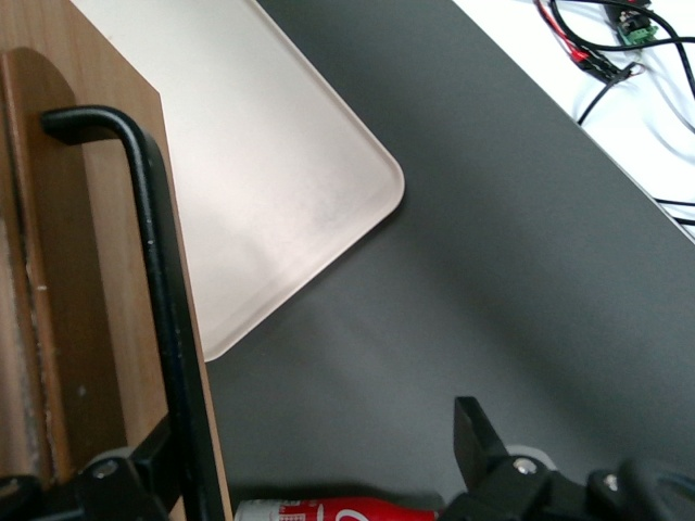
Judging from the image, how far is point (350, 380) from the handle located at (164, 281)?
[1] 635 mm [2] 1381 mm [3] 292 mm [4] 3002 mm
[3] 292 mm
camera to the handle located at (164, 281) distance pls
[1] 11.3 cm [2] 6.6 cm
[1] 11.3 cm
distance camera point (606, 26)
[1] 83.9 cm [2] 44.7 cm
[2] 44.7 cm
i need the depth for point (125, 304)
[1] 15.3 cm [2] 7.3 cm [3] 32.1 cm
[1] 15.3 cm
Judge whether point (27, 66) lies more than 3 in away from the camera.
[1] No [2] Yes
[2] Yes
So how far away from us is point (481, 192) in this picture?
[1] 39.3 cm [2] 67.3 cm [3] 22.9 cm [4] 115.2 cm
[1] 39.3 cm
